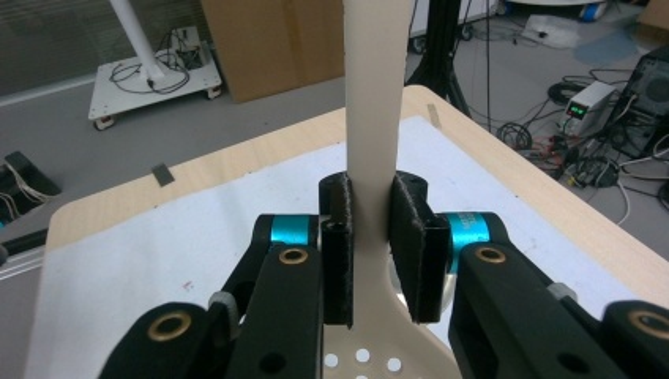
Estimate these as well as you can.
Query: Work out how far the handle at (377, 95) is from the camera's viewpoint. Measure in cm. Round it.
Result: 9 cm
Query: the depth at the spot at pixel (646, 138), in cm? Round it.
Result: 126 cm
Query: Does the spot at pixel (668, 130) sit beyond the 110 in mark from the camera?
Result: no
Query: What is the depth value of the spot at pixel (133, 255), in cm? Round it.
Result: 37 cm
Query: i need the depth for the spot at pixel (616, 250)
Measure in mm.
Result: 342 mm
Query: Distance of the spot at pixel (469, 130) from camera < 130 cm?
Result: yes
